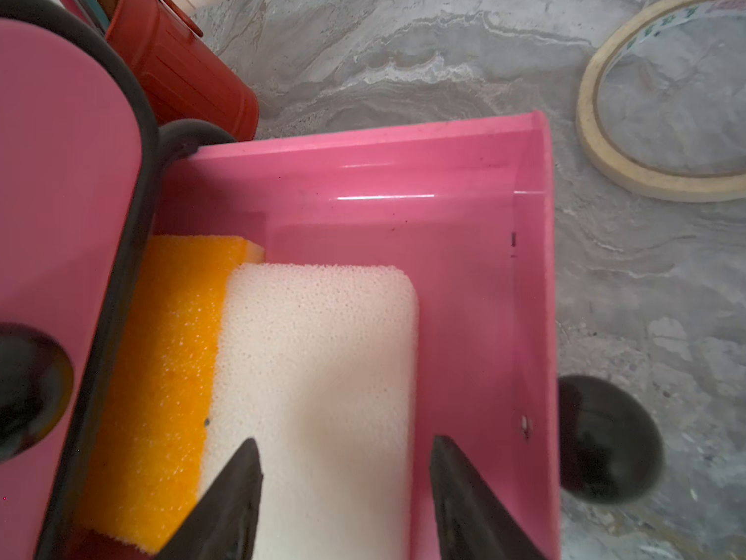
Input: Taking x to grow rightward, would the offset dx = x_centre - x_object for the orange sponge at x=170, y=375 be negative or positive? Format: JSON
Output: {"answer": "positive"}
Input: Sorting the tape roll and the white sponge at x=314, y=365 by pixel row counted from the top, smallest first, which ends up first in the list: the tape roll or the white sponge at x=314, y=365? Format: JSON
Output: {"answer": "the tape roll"}
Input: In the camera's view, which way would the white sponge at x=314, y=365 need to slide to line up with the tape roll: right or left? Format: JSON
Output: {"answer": "right"}
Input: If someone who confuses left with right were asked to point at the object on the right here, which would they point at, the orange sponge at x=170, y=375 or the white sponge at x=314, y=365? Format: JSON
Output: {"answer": "the orange sponge"}
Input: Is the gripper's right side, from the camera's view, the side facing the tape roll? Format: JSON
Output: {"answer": "yes"}
